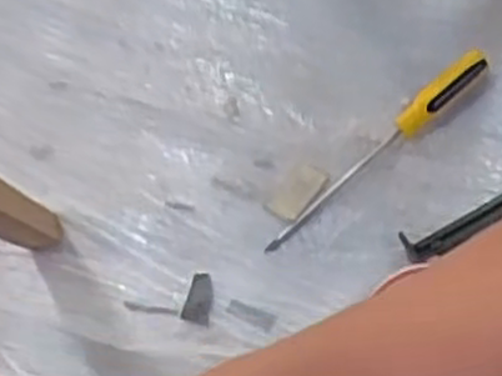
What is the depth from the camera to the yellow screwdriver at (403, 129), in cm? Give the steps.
Edges: (270, 253), (482, 53)
Physical size parallel to the image plane ≈ 28.8 cm
Size in pixels = √((482 - 270)² + (253 - 53)²) = 291 px
Focal length ≈ 900 px
Distance = focal length · physical size / size in pixels = 900 · 28.8 / 291 = 89.1 cm
